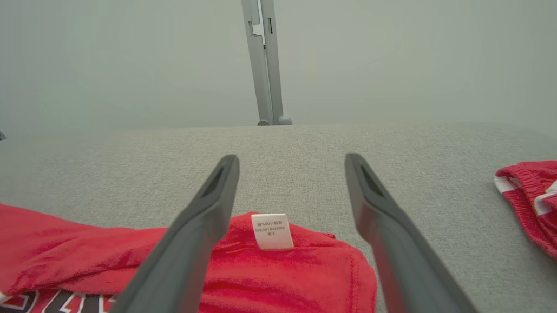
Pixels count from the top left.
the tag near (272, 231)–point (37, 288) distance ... 19 cm
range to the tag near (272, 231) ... 20 cm
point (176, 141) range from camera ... 43 cm
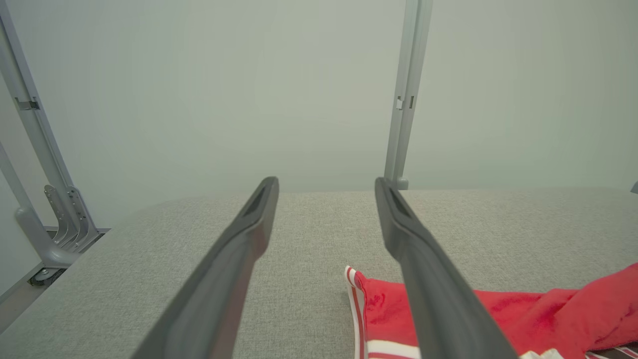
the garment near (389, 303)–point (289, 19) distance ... 63 cm
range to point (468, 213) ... 39 cm
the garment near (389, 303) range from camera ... 21 cm
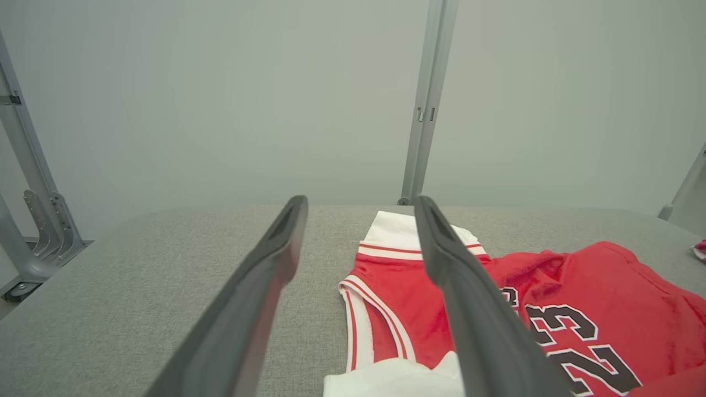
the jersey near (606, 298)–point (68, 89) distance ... 109 cm
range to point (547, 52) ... 69 cm
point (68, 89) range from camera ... 61 cm
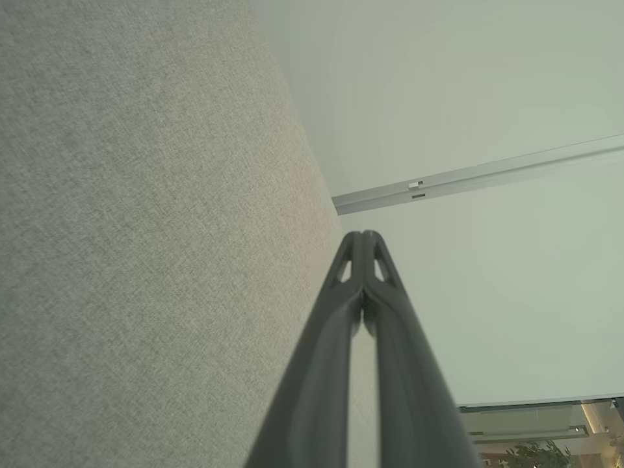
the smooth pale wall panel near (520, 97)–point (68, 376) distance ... 81 cm
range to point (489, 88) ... 62 cm
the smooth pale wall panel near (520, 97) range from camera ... 62 cm
